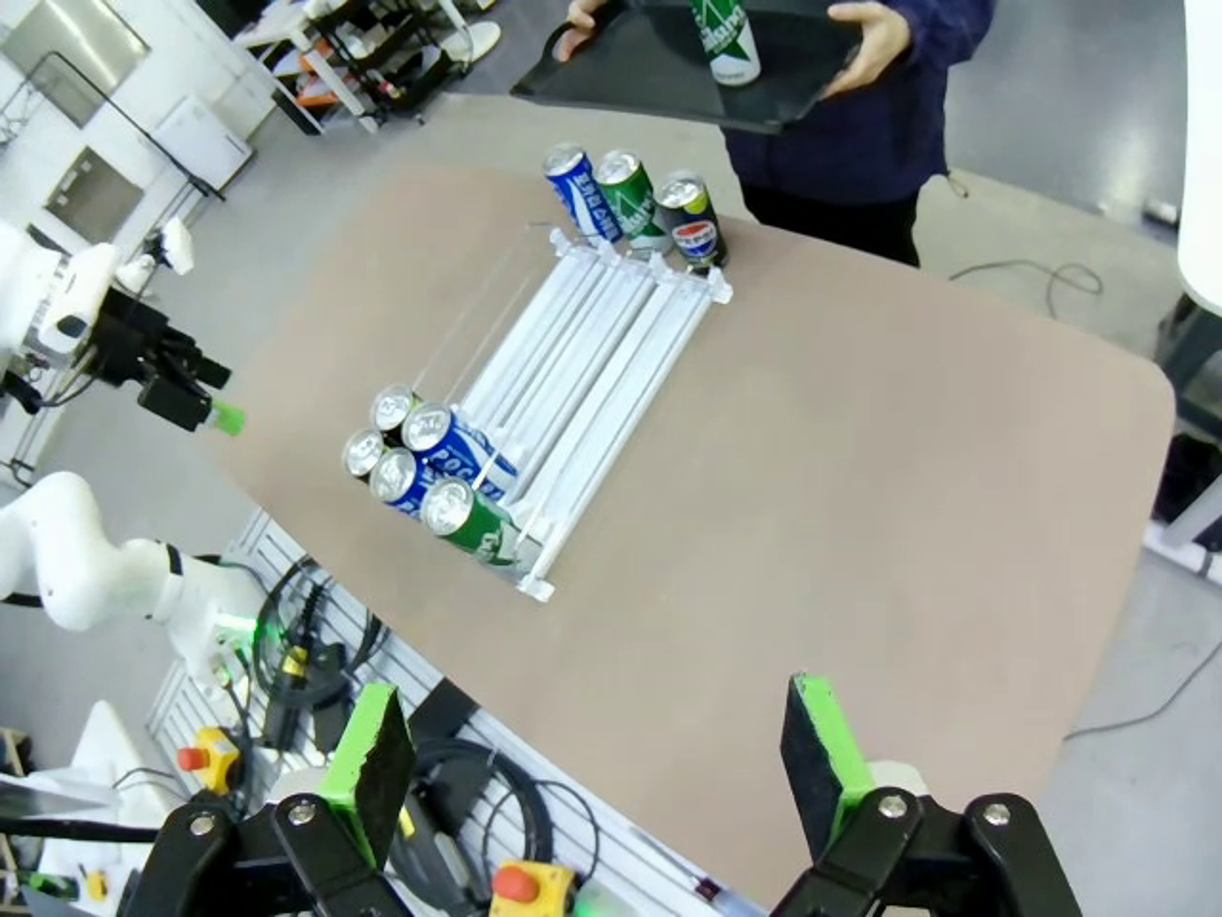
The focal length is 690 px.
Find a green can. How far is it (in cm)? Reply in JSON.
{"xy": [455, 514], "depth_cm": 55.9}
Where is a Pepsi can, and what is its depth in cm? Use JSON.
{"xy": [566, 167], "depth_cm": 70.6}
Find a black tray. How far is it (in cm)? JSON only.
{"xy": [642, 65], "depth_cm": 65.2}
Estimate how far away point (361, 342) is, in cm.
91.9
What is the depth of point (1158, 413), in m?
0.502
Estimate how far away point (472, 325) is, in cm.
84.5
